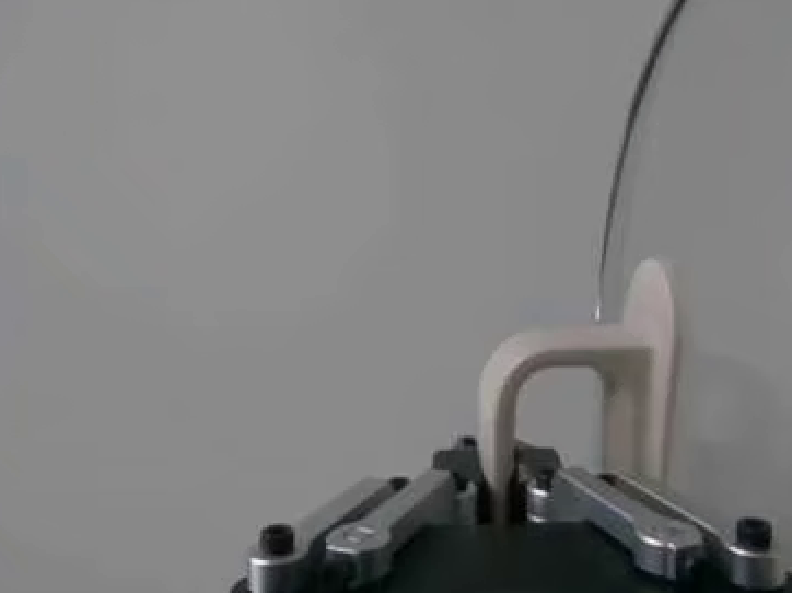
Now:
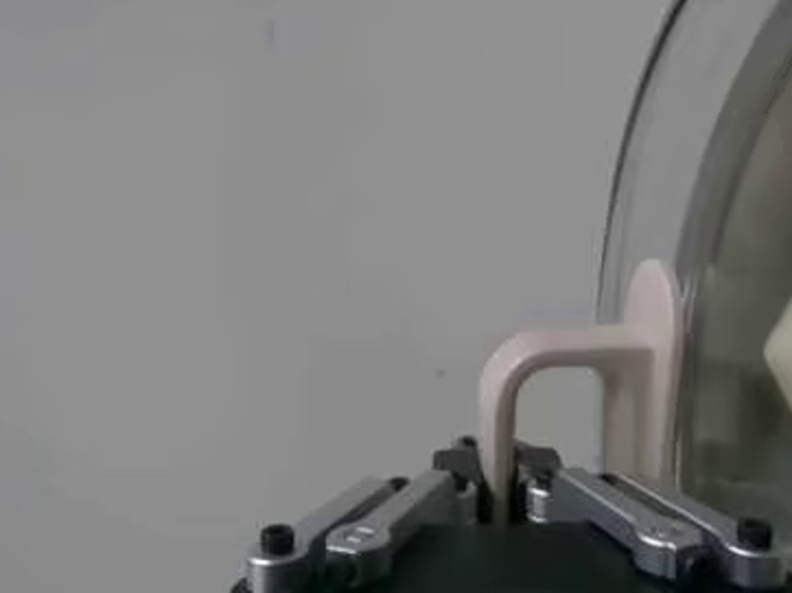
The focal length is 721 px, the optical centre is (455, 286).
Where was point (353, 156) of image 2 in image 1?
out of view
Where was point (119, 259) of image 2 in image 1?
out of view
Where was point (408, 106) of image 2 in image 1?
out of view
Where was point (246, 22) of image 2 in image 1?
out of view
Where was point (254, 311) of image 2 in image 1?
out of view
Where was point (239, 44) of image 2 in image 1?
out of view
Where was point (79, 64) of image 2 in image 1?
out of view
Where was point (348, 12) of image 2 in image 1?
out of view
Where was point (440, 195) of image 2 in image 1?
out of view
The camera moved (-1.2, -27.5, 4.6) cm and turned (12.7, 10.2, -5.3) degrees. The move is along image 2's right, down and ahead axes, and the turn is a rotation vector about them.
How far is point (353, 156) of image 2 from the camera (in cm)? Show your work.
In image 1: out of view, so can't triangulate
Depth: about 48.8 cm
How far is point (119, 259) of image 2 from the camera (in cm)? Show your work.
In image 1: out of view, so can't triangulate
Depth: about 50.3 cm
